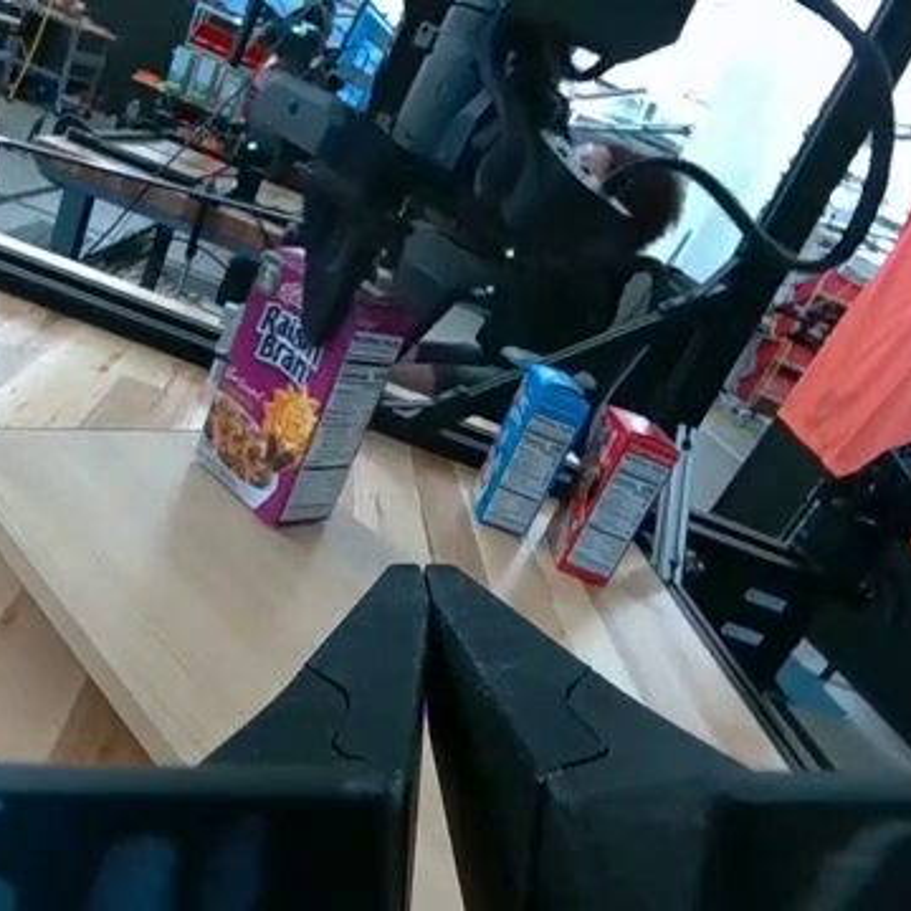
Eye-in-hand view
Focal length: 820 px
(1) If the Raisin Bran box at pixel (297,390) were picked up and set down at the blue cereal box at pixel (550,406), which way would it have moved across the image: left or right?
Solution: right
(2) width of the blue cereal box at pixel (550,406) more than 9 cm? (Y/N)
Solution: N
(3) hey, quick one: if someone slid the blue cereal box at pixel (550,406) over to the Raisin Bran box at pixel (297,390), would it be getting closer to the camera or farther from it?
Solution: closer
